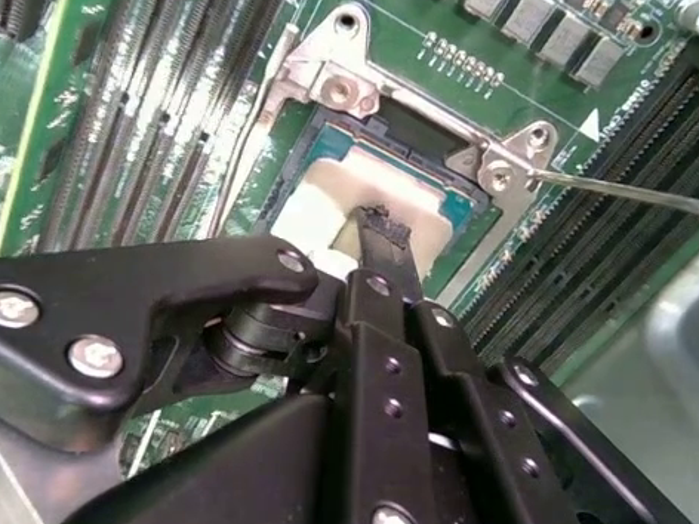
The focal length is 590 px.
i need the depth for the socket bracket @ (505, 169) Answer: 148 mm
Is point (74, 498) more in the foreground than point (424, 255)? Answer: yep
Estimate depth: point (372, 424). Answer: 77 mm
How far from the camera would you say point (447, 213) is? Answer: 157 mm
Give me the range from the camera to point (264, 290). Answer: 106 mm
